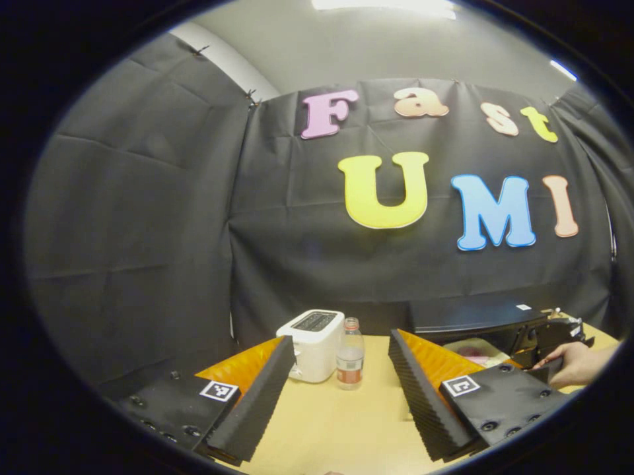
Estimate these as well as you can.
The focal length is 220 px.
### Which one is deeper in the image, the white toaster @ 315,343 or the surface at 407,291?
The surface at 407,291.

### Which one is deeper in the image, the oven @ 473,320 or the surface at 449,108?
The surface at 449,108.

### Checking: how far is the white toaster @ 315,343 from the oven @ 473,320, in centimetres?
36 centimetres.

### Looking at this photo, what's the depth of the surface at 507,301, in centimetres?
38 centimetres.

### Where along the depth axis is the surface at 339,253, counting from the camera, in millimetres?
762 millimetres.

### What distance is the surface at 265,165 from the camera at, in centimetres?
93 centimetres.

